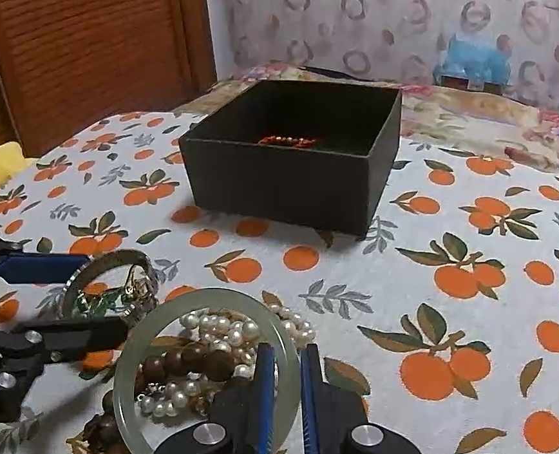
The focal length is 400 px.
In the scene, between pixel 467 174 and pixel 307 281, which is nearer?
pixel 307 281

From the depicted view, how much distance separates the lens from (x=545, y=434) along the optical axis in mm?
128

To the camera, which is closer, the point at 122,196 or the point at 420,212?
the point at 420,212

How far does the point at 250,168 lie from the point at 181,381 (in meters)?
0.14

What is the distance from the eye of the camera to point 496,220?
0.806 ft

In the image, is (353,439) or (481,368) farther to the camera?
(481,368)

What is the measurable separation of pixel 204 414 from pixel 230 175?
6.01 inches

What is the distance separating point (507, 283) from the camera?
0.659ft

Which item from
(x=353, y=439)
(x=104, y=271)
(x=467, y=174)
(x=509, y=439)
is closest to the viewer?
(x=353, y=439)

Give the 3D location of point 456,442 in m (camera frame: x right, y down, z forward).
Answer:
(0.074, 0.088, 0.135)

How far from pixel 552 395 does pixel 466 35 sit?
2.05 metres

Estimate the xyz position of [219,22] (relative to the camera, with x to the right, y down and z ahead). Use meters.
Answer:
(-0.364, -1.245, 2.162)

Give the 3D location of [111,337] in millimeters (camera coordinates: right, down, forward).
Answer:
(-78, 50, 167)

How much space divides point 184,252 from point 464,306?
172 millimetres

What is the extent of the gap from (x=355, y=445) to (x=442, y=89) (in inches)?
56.60

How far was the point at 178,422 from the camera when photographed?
0.15m

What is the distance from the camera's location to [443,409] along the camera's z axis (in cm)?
14.9

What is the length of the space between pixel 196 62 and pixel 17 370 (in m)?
1.49

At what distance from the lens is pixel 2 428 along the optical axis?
15.0 cm

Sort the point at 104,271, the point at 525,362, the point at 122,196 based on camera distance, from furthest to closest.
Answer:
the point at 122,196, the point at 104,271, the point at 525,362

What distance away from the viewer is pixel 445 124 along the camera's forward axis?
1088 mm

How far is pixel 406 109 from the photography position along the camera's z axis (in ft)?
3.92

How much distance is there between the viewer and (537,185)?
272 millimetres
